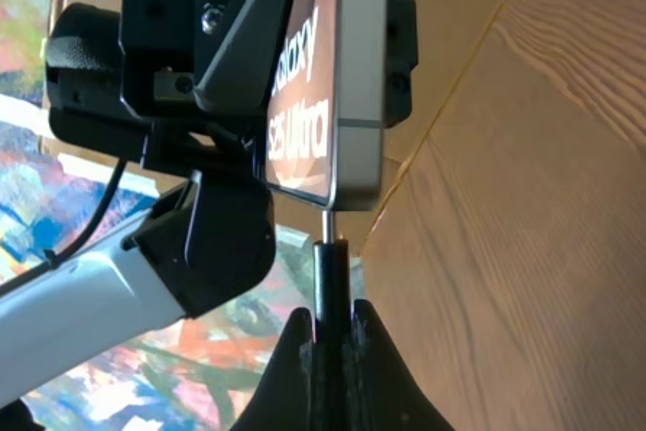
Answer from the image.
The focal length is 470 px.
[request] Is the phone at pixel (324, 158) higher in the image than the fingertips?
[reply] Yes.
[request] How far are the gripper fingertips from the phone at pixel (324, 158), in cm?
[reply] Something like 4.0 cm.
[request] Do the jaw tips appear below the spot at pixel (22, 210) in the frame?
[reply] Yes.
